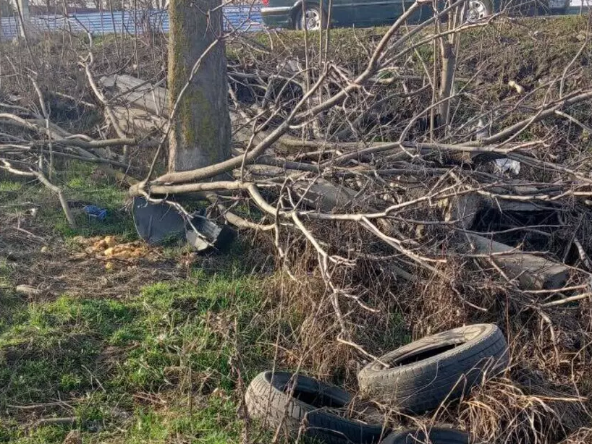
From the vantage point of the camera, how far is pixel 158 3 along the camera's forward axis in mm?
10072

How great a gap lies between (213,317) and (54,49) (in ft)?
27.4

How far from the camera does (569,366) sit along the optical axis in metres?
4.81

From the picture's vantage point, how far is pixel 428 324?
17.2 ft

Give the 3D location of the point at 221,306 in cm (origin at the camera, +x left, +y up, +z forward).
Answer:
(56, -64, 556)

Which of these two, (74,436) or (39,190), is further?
(39,190)

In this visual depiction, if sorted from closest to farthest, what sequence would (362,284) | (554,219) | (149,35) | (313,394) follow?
(313,394)
(362,284)
(554,219)
(149,35)

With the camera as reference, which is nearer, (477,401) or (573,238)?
(477,401)

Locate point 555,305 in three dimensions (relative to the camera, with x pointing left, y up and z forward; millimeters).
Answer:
(-1799, -580, 5111)

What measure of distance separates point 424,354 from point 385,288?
2.52 ft

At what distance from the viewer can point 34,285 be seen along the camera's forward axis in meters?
5.89

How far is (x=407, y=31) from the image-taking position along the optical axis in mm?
5351

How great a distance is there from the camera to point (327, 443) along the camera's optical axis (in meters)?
3.98

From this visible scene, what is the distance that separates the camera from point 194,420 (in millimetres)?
4226

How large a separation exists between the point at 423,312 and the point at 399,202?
102 cm

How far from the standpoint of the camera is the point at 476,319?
5208 mm

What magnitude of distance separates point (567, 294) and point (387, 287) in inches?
54.5

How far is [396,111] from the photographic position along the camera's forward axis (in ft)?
28.6

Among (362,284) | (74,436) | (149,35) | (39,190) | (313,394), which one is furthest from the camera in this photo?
(149,35)

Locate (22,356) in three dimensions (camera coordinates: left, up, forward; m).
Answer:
(1.80, -0.89, 4.82)

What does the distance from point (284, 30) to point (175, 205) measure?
620 centimetres

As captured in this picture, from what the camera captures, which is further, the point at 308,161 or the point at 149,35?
the point at 149,35

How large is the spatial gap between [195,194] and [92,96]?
14.8 feet
